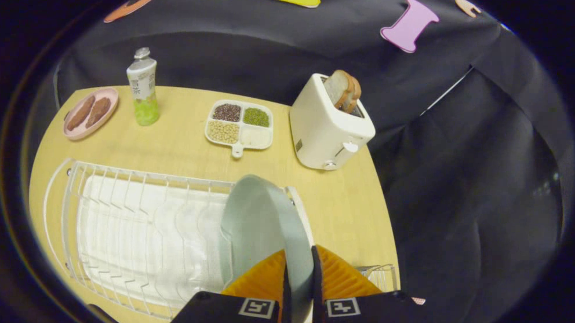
The distance separating the spot at pixel x=250, y=293 and the wooden table at x=181, y=149 is roughly 389 millimeters.
The distance separating the white toaster at x=328, y=125 and the spot at pixel x=401, y=226 is roughly 681 millimeters.
The distance separating the spot at pixel x=207, y=63 and the spot at pixel x=400, y=54 is roughly 642 millimeters.
The distance separating the spot at pixel x=210, y=187 and the spot at pixel x=457, y=150 is roughly 842 millimeters.
The white toaster at x=328, y=125 has a depth from the camera of 347 millimeters.
